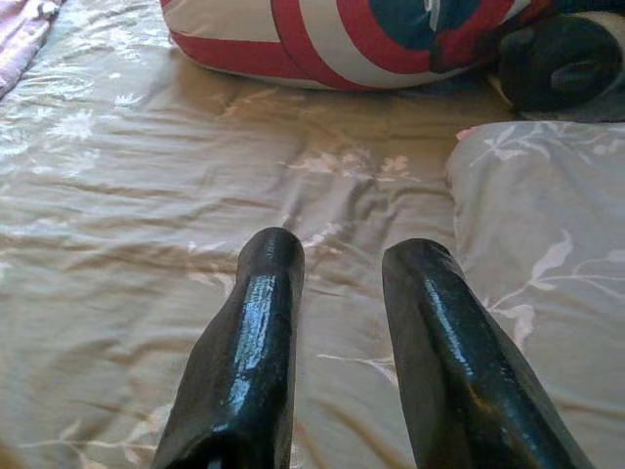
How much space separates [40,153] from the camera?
618 mm

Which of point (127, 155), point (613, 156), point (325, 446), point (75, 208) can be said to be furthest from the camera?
point (127, 155)

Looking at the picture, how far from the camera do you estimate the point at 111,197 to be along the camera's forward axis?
565 mm

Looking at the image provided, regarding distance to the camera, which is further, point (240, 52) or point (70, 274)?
point (240, 52)

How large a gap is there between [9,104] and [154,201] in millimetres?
384

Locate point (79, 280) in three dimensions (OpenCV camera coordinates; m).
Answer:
(-0.286, 0.058, 0.477)

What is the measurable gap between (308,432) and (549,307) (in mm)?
248

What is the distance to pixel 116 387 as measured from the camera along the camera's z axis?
0.40 meters

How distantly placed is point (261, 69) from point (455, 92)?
1.184 feet

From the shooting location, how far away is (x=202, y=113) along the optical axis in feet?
2.30

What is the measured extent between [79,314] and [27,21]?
72.2cm

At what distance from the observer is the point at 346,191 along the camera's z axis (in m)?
0.58

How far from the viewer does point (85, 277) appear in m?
0.48

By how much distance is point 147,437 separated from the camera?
37.4 cm

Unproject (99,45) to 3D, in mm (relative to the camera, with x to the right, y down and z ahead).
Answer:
(-457, -400, 829)

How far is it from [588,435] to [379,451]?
0.567 feet

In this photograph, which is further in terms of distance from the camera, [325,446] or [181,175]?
[181,175]

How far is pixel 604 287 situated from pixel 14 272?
2.105ft

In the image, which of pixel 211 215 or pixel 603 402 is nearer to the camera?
pixel 603 402

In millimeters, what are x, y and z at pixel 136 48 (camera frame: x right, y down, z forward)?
(-377, -393, 828)

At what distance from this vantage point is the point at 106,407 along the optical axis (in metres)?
0.39

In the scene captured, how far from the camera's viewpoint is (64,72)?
2.502ft

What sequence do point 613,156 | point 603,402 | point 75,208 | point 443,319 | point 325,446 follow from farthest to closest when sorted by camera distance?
point 75,208, point 613,156, point 325,446, point 603,402, point 443,319
